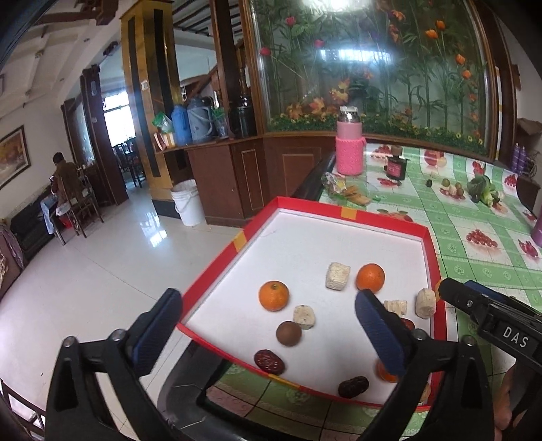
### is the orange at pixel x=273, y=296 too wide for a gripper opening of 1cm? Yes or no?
Yes.

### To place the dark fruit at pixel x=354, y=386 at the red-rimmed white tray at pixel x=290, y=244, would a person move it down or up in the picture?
Up.

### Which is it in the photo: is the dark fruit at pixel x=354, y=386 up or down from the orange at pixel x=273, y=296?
Down.

